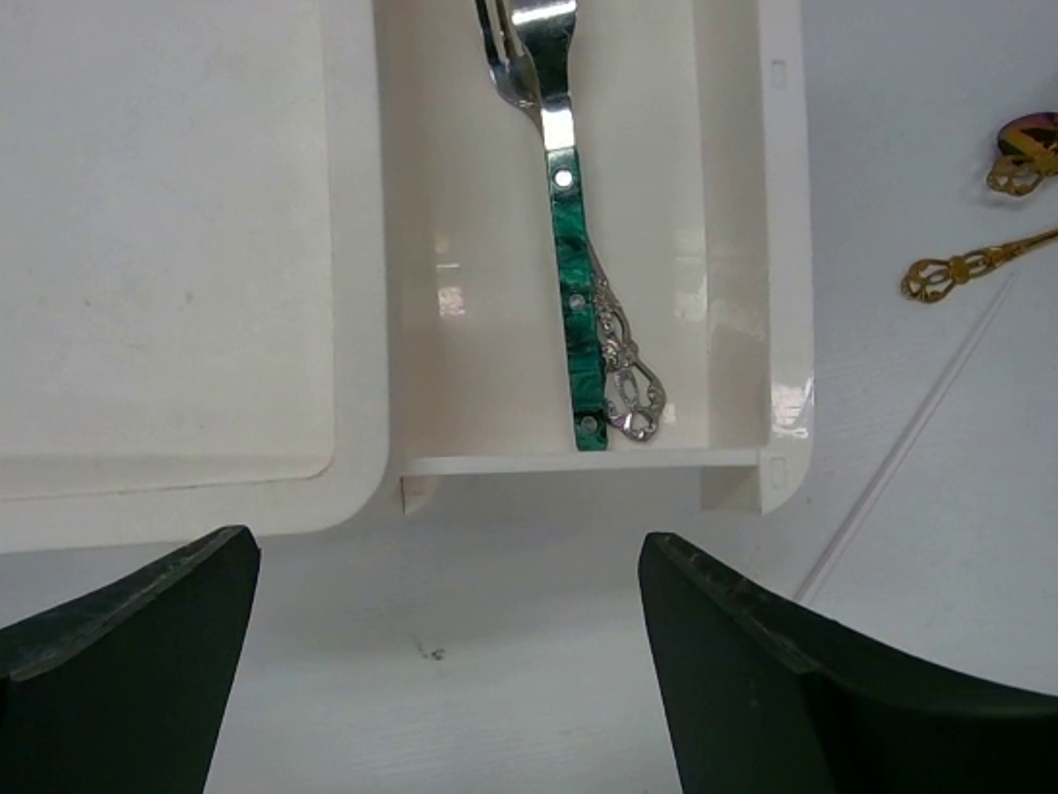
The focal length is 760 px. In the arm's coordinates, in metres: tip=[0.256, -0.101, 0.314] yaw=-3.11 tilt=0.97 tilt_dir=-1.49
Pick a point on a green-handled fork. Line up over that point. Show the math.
Green-handled fork: pixel (564, 254)
Going straight down, the gripper lands at: (502, 532)
Offset right in the picture ~ 0.029 m
Offset up in the picture ~ 0.104 m
Picture right, in the arm's axes = (cos(yaw), sin(yaw)) = (cos(-3.11), sin(-3.11)) = (-1.000, -0.032)
Picture up, in the arm's axes = (-sin(yaw), cos(yaw)) = (0.032, -1.000)
Move = offset right * picture right + offset up * picture up = 0.029 * (-1.000, -0.032) + 0.104 * (0.032, -1.000) = (-0.026, -0.105) m
New position = tip + move = (0.256, -0.101) + (-0.026, -0.105) = (0.230, -0.206) m
Distance to move = sqrt((-0.026)**2 + (-0.105)**2) = 0.108 m
Lined up before the move (within 0.02 m)? 0.108 >= 0.02, so no
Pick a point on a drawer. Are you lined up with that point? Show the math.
Drawer: pixel (735, 274)
Going straight down, the gripper lands at: (502, 532)
Offset right in the picture ~ 0.086 m
Offset up in the picture ~ 0.089 m
Picture right, in the arm's axes = (cos(yaw), sin(yaw)) = (cos(-3.11), sin(-3.11)) = (-1.000, -0.032)
Picture up, in the arm's axes = (-sin(yaw), cos(yaw)) = (0.032, -1.000)
Move = offset right * picture right + offset up * picture up = 0.086 * (-1.000, -0.032) + 0.089 * (0.032, -1.000) = (-0.083, -0.092) m
New position = tip + move = (0.256, -0.101) + (-0.083, -0.092) = (0.173, -0.193) m
Distance to move = sqrt((-0.083)**2 + (-0.092)**2) = 0.124 m
Lined up (within 0.02 m)? 0.124 >= 0.02, so no
